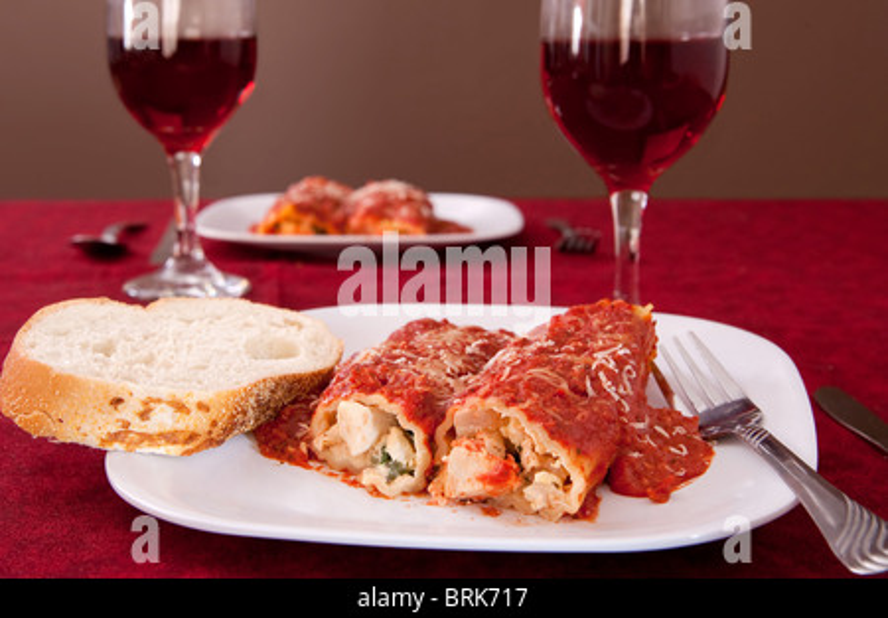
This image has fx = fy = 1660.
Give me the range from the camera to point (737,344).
About 747 millimetres.
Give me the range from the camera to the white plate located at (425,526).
590 millimetres or so.
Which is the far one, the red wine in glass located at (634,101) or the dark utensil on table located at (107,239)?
It's the dark utensil on table.
